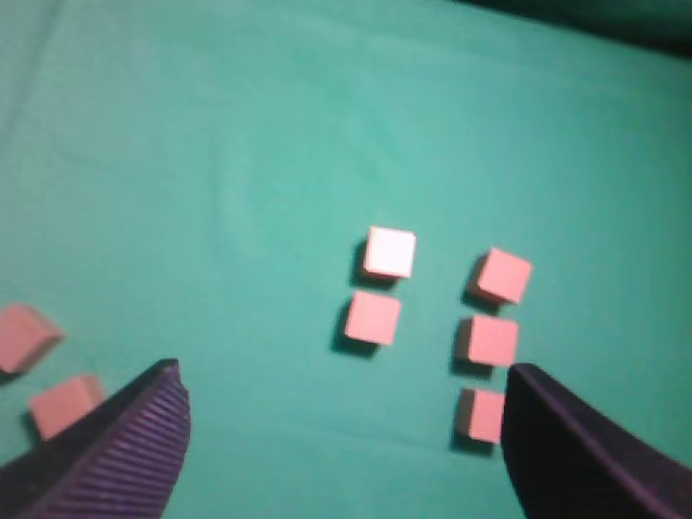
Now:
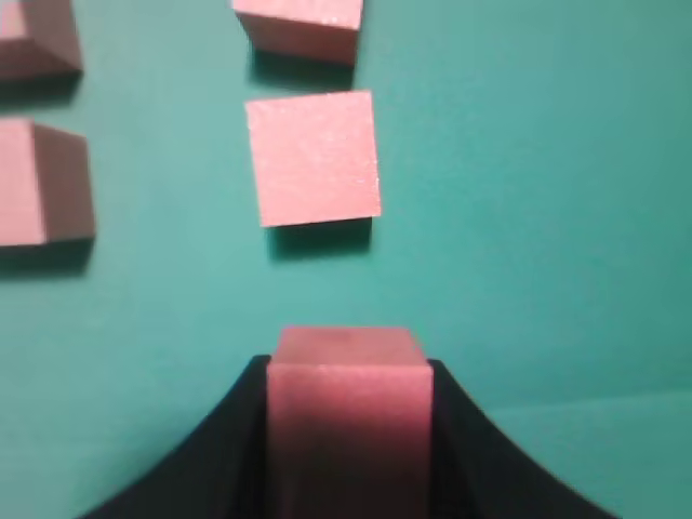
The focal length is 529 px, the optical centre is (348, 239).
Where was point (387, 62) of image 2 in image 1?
[515, 308]
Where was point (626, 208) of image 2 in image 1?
[597, 392]
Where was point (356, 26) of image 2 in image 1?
[518, 301]
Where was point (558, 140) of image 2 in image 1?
[574, 357]
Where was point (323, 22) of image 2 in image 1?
[507, 296]
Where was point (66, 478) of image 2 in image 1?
[338, 451]
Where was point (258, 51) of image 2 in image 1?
[467, 291]
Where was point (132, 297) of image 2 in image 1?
[391, 376]
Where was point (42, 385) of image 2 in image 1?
[343, 404]
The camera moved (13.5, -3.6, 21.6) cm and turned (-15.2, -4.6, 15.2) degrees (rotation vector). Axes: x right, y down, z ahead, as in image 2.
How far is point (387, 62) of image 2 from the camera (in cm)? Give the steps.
Same point in image 1: (515, 308)
Lens distortion: small
With the camera's turn undone = (515, 308) rotated by (15.2, 4.6, -15.2) degrees = (559, 114)
Disparity in x = 559 - 387 = 172 px
Pixels from centre = 559 - 348 = 211 px
Depth = (focal length * move right - pixels from centre * move ahead) / disparity = (529 * 13.5 - 211 * 21.6) / 172 = (7141.5 - 4557.6) / 172 = 2583.9 / 172 = 15.0 cm
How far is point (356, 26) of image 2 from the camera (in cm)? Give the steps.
Same point in image 1: (518, 301)
Lens distortion: small
With the camera's turn undone = (518, 301) rotated by (15.2, 4.6, -15.2) degrees = (561, 106)
Disparity in x = 561 - 356 = 205 px
Pixels from centre = 561 - 348 = 213 px
Depth = (focal length * move right - pixels from centre * move ahead) / disparity = (529 * 13.5 - 213 * 21.6) / 205 = (7141.5 - 4600.8) / 205 = 2540.7 / 205 = 12.4 cm
